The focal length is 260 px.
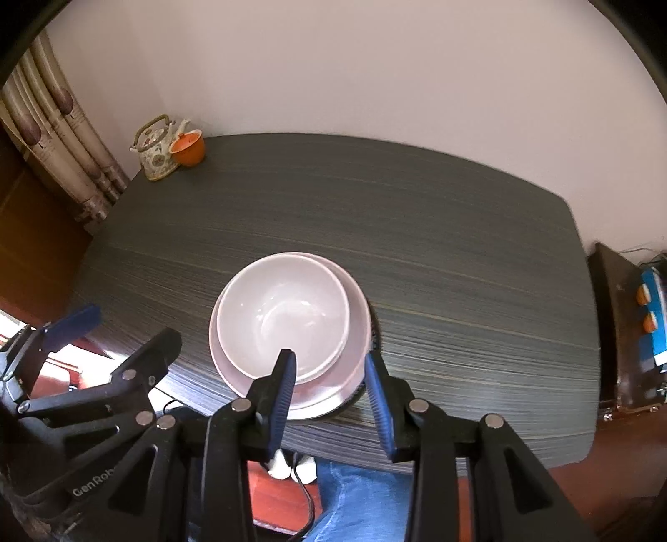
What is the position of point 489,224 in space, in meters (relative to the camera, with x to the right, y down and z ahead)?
(0.278, -0.114, 0.388)

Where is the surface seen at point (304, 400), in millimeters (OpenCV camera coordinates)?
(-25, 101, 213)

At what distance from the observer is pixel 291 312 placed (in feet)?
0.834

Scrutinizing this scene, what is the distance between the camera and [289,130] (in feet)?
1.702

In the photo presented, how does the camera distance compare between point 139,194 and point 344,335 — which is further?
point 139,194

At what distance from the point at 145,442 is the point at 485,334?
1.235 feet

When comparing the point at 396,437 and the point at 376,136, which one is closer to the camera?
the point at 396,437

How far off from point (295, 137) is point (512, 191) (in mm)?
497

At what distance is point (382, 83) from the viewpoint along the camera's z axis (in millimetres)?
367

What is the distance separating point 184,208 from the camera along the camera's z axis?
17.43 inches

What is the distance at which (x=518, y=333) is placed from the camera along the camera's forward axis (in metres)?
0.308

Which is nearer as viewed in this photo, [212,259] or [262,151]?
[212,259]

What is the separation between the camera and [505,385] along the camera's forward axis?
280mm

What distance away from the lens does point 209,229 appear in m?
0.413

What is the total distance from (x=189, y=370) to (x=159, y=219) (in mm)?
333

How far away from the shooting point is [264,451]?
0.062 metres

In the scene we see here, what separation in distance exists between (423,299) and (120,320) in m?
0.518
